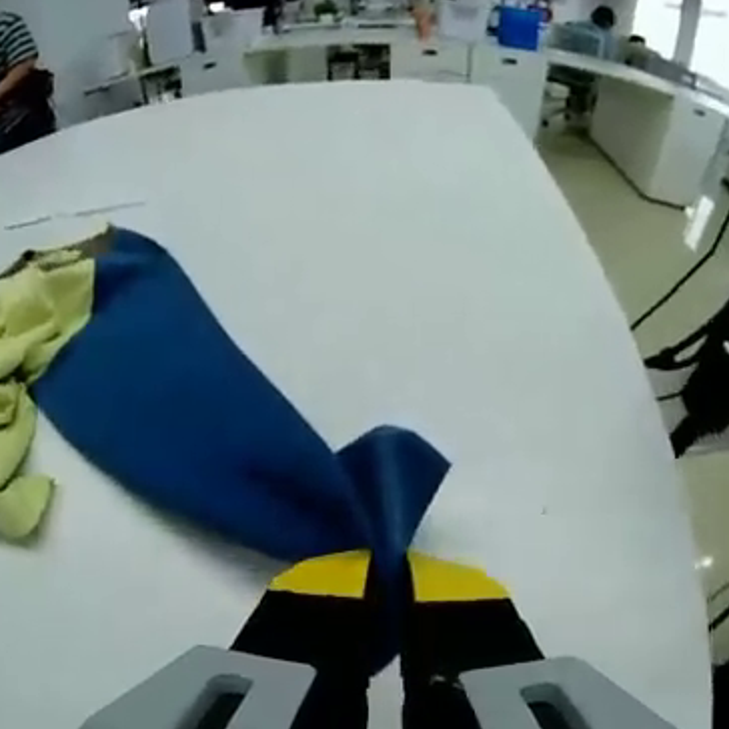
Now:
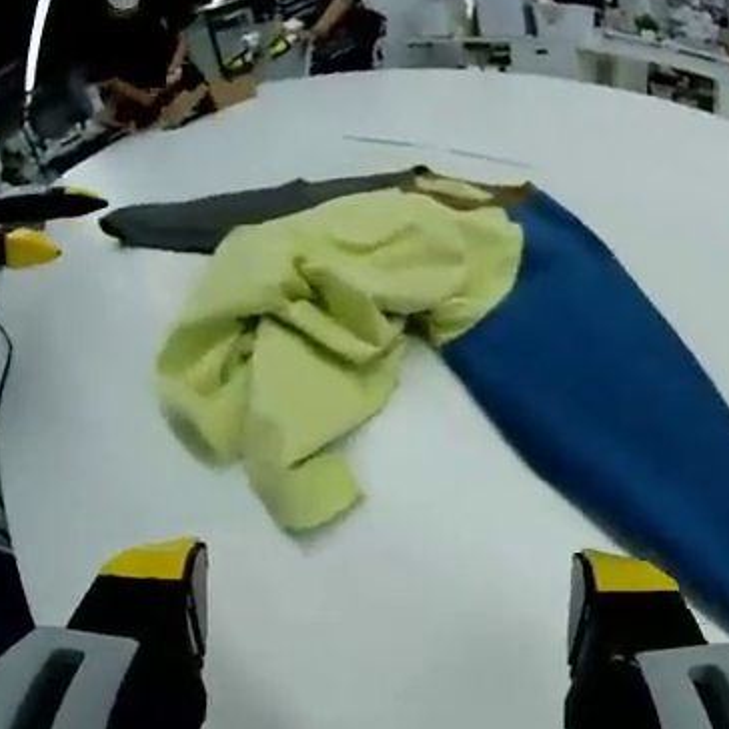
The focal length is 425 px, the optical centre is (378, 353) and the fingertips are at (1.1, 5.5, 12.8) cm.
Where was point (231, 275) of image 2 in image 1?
out of view
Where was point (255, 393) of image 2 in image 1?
out of view
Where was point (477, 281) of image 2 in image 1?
[63, 330]
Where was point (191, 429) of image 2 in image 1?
out of view
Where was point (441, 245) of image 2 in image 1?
[36, 307]
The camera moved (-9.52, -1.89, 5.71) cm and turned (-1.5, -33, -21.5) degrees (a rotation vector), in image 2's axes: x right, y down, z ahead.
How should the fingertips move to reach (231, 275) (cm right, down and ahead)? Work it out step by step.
Match in image 1: out of view, so can't triangulate
Depth ≈ 23.6 cm
Right of the camera ≈ -8.6 cm
Down from the camera ≈ -4.6 cm
Offset = (right, down, depth) - fingertips = (-8.6, -4.6, 23.6) - (1.1, 5.5, 12.8) = (-9.7, -10.1, 10.8) cm
Would closing now pinch that exact spot? no
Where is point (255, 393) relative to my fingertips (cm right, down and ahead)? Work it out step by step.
Match in image 1: out of view, so can't triangulate
Depth ≈ 19.6 cm
Right of the camera ≈ -5.9 cm
Down from the camera ≈ 1.9 cm
Offset = (right, down, depth) - fingertips = (-5.9, 1.9, 19.6) - (1.1, 5.5, 12.8) = (-7.0, -3.6, 6.8) cm
Would closing now pinch that exact spot? no
